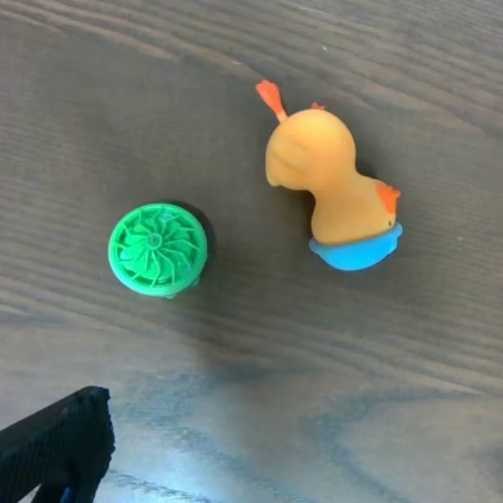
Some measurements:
Q: If you read the image row by row starting at the bottom edge, which of the orange duck toy at <310, 151> or the green round toy at <158, 236> comes up first?
Options: the orange duck toy | the green round toy
A: the green round toy
Q: From the wrist camera's view, if the gripper slides left, is it moving toward or away from the green round toy at <158, 236>?
Options: away from | toward
A: toward
Q: Which is nearer the right edge of the frame, the green round toy at <158, 236> or the orange duck toy at <310, 151>?
Options: the orange duck toy | the green round toy
A: the orange duck toy
